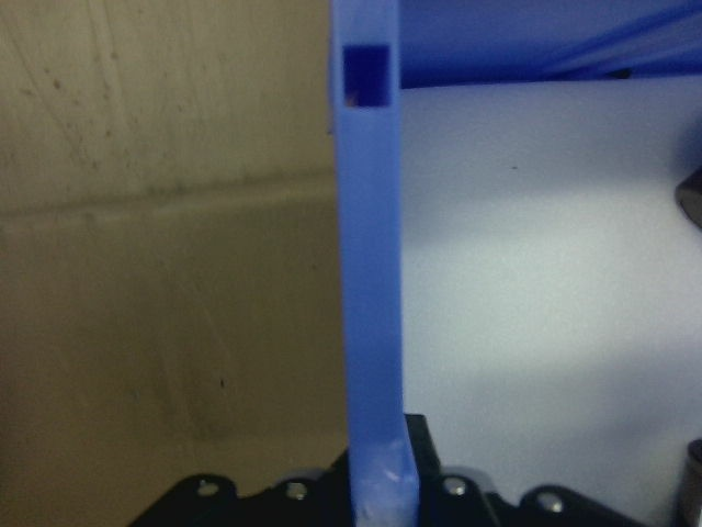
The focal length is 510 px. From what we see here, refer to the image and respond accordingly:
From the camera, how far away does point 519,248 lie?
0.763 feet

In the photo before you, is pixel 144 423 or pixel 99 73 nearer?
pixel 99 73

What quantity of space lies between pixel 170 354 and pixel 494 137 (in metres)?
0.248

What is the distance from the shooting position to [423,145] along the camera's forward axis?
0.736 ft

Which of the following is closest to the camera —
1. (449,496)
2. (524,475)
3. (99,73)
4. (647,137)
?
(449,496)

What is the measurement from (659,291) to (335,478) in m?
0.193

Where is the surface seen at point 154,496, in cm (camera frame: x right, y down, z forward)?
(-14.2, 16.5, 35.8)

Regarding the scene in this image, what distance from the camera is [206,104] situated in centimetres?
31.5

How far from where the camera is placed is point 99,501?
0.357 meters

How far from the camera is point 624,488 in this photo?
0.837 feet

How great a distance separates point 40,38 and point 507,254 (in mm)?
301

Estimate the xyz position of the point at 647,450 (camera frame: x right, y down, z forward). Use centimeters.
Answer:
(14.5, 9.3, 25.1)

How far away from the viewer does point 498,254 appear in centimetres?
23.3

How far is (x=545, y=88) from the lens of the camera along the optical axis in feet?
0.724

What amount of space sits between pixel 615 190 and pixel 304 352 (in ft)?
0.696

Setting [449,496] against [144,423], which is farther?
[144,423]

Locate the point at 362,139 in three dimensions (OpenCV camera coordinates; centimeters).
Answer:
(0.1, -2.1, 8.8)

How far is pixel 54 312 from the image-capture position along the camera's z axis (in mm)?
334

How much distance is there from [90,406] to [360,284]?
325 millimetres

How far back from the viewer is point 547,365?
0.796 feet

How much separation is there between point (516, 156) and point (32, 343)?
0.323 metres

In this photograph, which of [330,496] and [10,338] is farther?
[10,338]

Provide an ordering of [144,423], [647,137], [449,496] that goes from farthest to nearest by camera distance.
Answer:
[144,423]
[647,137]
[449,496]
